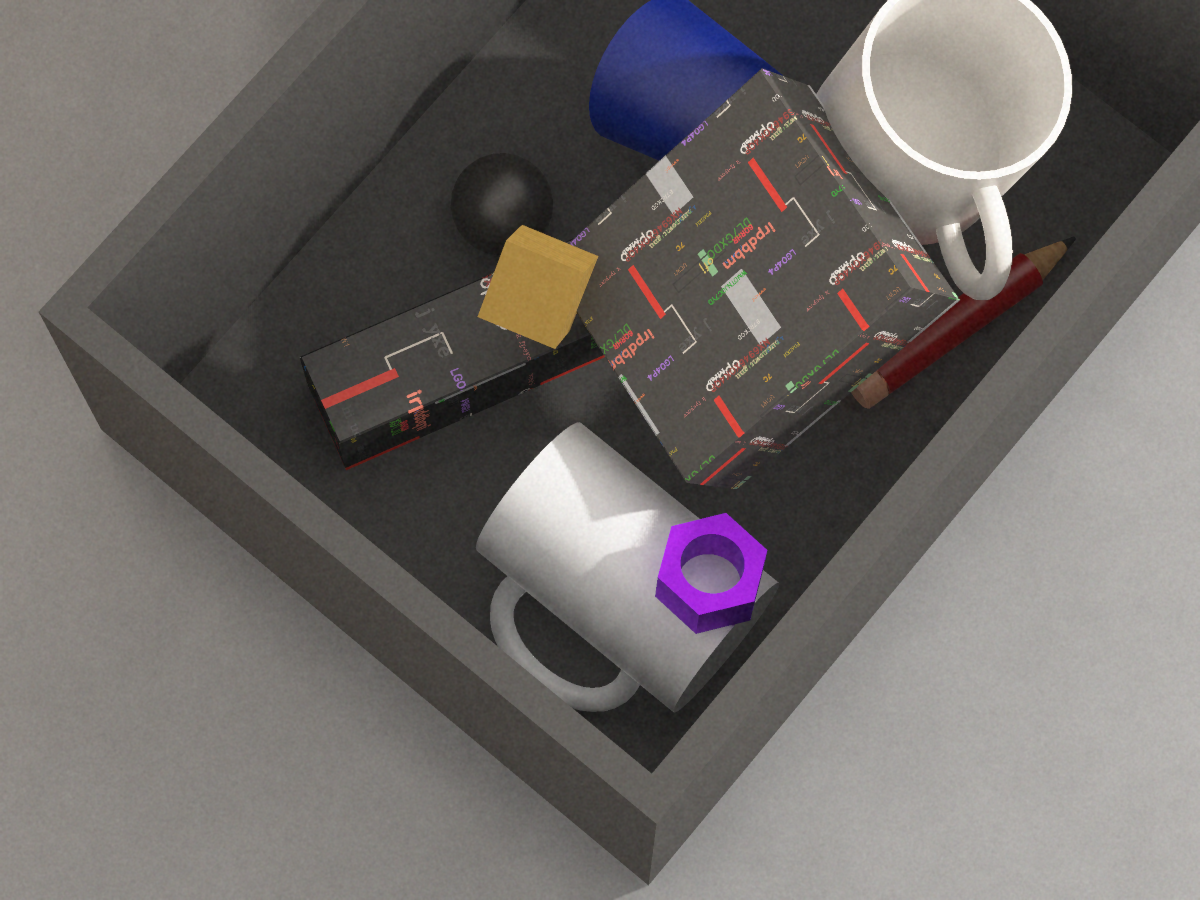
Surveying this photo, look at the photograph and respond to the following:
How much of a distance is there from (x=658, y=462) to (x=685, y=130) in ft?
0.47

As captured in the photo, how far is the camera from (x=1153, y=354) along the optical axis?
144.9cm

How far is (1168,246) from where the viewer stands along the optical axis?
140.6 cm

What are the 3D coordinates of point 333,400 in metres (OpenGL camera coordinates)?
(-0.109, 0.020, -1.394)

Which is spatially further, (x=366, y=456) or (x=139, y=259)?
(x=366, y=456)

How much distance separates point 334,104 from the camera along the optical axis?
53.53 inches

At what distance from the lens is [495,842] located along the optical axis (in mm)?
1396

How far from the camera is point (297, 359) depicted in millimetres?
1444

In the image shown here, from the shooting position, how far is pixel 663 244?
4.383 feet

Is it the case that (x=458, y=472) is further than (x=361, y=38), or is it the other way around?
(x=458, y=472)

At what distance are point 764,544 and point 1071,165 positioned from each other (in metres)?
0.21

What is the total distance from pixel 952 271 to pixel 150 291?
31.5 centimetres

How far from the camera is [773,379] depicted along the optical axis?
1307mm

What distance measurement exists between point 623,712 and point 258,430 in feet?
0.64

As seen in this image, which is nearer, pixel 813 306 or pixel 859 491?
pixel 813 306

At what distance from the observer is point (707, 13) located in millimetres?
1485

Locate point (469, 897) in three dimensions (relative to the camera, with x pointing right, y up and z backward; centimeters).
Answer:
(-5.3, -18.2, -139.0)
